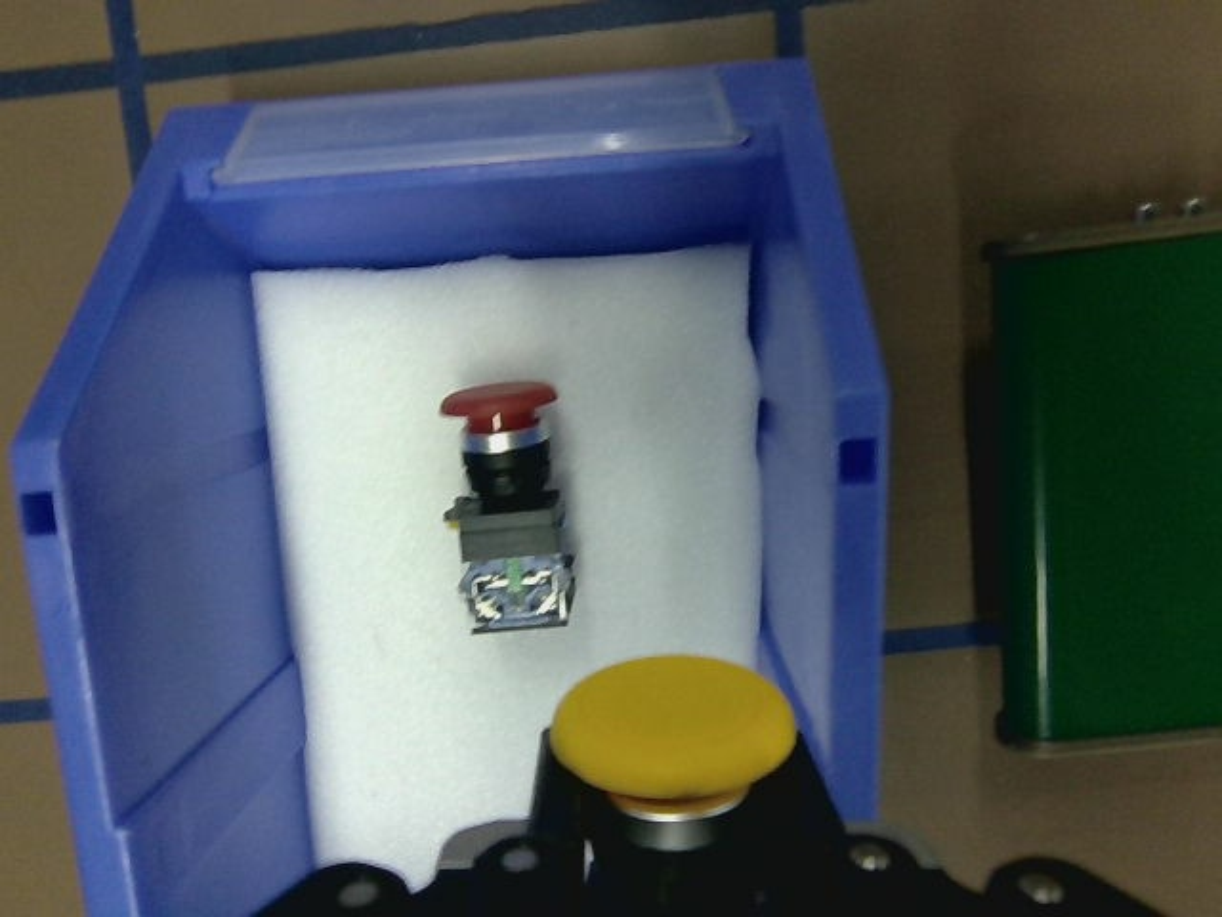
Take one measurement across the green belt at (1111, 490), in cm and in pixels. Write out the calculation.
Real span ≈ 16.1 cm
Opposite edges: (1106, 230), (1116, 736)
Span in pixels = √((1116 − 1106)² + (736 − 230)²) = 506 px
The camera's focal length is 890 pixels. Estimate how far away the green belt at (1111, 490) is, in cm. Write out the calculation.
Depth = focal length × real span ÷ span in pixels = 890 × 16.1 ÷ 506 = 28.3 cm
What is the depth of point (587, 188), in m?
0.271
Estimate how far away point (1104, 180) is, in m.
0.325
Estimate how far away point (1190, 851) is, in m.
0.367
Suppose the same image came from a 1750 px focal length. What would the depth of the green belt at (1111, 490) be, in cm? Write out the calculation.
Depth = focal length × real span ÷ span in pixels = 1750 × 16.1 ÷ 506 = 55.7 cm
